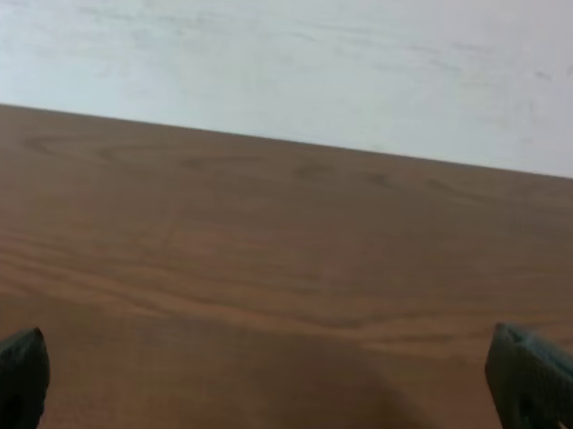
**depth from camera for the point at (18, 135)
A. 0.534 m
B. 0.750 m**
A

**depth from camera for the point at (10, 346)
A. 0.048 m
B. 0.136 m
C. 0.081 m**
C

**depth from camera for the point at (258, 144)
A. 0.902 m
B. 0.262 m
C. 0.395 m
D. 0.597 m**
D

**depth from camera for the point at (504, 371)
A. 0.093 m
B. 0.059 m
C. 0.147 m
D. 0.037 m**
A

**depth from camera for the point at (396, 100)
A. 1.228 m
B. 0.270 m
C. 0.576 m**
C

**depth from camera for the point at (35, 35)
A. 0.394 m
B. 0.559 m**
B

